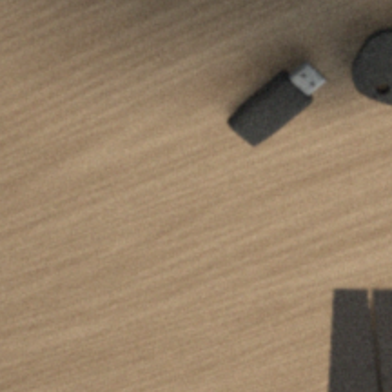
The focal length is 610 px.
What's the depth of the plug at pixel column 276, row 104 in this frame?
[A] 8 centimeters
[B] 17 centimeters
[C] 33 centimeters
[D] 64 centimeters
[B] 17 centimeters
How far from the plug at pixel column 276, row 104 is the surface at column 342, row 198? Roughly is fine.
4 centimeters
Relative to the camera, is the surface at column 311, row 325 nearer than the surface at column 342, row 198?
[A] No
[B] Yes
[A] No
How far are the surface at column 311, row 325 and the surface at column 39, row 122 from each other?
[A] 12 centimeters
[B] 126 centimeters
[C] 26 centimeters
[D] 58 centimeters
[A] 12 centimeters
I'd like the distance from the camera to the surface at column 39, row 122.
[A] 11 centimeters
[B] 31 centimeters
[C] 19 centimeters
[C] 19 centimeters
